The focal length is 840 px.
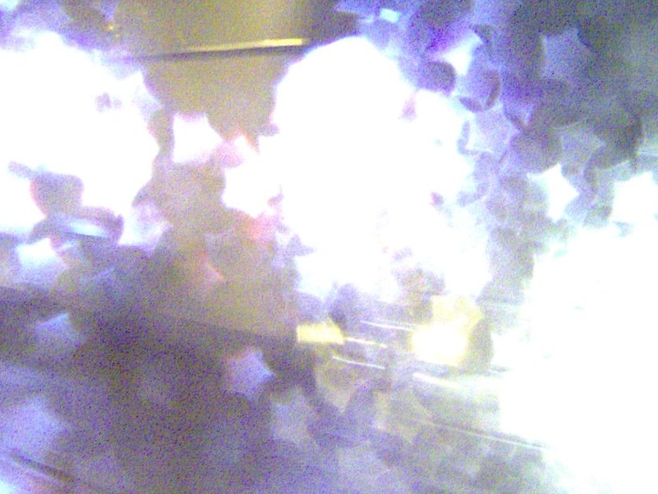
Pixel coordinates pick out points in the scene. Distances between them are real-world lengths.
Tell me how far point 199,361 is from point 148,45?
419cm

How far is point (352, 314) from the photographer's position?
11.0m

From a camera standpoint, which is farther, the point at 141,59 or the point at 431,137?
the point at 431,137

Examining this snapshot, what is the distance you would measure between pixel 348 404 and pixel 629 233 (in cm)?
1335

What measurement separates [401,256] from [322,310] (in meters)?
2.33

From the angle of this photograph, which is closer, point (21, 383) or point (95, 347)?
point (21, 383)

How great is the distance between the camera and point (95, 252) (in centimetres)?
972

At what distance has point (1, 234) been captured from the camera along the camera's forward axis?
425 inches

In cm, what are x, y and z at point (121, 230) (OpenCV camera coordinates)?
(-239, -18, 979)

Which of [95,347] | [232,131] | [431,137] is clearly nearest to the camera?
[95,347]

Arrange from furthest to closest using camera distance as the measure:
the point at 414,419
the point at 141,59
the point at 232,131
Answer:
the point at 141,59 → the point at 232,131 → the point at 414,419

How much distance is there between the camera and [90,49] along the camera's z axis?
11.9 meters

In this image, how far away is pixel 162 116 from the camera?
10999 mm

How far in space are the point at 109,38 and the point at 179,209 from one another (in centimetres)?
268

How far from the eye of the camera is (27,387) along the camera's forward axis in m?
7.14

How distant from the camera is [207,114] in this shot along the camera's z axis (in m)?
10.5

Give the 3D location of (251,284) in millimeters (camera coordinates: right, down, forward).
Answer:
(-904, 423, 9842)

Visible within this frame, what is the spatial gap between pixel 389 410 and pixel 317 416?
847mm

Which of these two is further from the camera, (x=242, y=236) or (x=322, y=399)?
(x=242, y=236)

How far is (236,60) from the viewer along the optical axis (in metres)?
10.2

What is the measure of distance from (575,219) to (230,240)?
29.5 feet

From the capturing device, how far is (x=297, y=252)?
1011cm

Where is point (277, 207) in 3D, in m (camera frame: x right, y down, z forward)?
(-0.59, -0.44, 9.80)
